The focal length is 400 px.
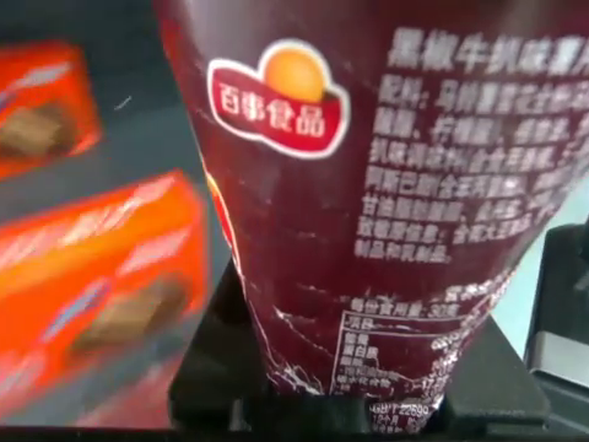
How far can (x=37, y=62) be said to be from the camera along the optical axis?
0.335m

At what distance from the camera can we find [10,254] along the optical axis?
17.7 cm

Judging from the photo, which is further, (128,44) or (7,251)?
(128,44)

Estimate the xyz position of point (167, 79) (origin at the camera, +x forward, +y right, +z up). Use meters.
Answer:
(0.480, -0.149, 0.166)

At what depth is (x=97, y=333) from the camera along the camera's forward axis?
231 millimetres

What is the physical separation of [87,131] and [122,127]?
0.051m

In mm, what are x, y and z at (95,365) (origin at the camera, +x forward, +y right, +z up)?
(251, -124, -90)

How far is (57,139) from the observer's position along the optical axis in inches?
15.21

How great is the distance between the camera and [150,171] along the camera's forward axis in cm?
40.9

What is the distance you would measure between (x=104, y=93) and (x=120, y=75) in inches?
1.03

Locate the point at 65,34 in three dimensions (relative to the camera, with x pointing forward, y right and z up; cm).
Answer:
(37.6, -21.1, 17.1)

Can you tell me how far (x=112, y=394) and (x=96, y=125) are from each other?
0.306 m

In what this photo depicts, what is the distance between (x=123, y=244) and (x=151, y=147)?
0.266 m

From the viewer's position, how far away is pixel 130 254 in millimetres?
204

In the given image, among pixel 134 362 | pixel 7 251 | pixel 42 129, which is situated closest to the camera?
pixel 7 251

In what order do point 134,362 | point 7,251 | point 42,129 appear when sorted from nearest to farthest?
point 7,251
point 134,362
point 42,129

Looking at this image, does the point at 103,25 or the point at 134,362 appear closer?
the point at 134,362

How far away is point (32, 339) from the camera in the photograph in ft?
0.664

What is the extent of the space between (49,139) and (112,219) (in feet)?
0.791

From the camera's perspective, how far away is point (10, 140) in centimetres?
35.6

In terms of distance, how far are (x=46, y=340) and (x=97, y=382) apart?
0.053m

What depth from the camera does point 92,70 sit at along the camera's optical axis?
1.357 feet
